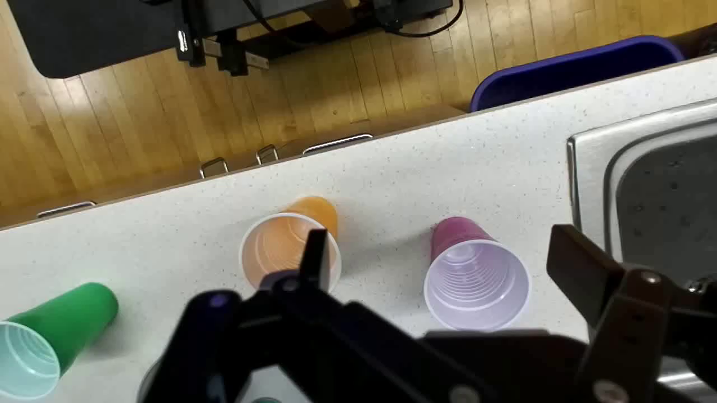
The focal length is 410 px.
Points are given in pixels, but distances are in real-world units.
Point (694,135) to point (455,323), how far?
13 inches
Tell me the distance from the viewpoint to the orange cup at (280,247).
18 inches
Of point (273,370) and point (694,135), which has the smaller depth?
point (694,135)
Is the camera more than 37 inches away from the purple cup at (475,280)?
no
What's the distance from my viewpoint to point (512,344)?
4 inches
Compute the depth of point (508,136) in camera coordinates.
17 inches
